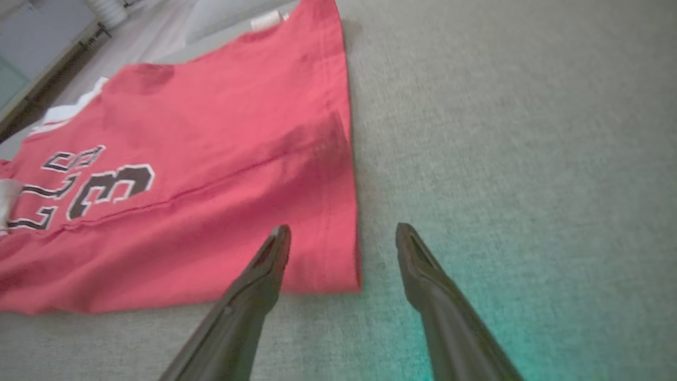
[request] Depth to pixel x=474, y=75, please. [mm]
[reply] 146
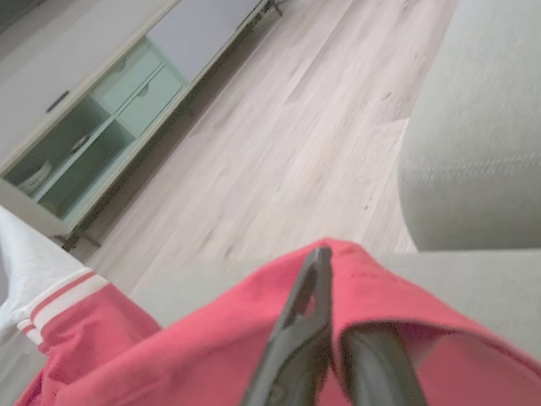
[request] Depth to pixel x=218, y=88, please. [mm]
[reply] 2728
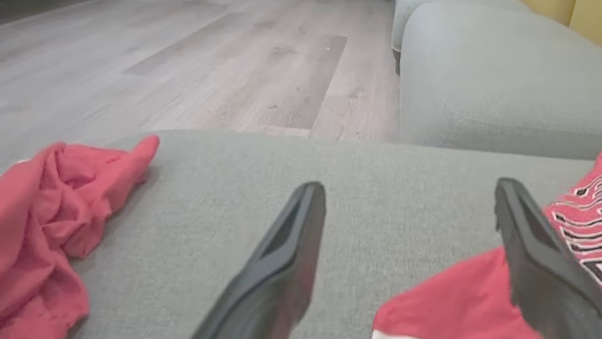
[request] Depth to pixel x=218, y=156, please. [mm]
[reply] 446
